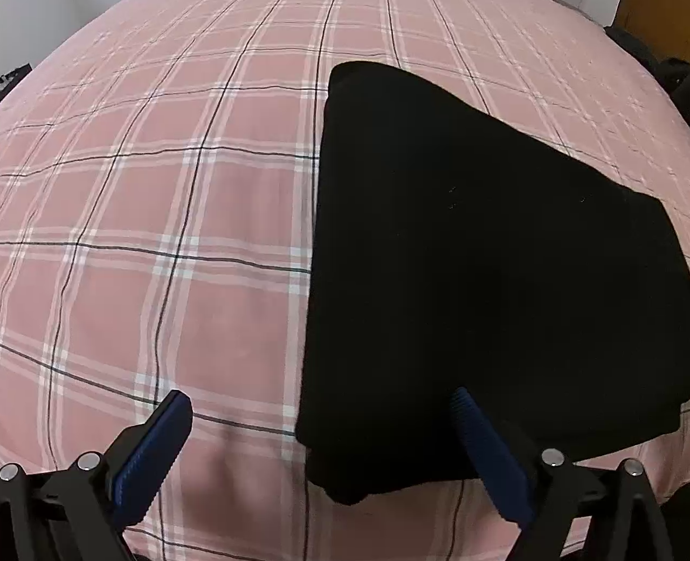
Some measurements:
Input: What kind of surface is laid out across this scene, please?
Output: A pink plaid fabric surface
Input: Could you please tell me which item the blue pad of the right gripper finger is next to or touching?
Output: The folded black cloth
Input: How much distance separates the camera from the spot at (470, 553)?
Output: 11.2 cm
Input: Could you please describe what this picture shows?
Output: A folded black cloth lies on a pink plaid fabric surface, with two dark gripper fingers with blue pads reaching in from the bottom of the view.
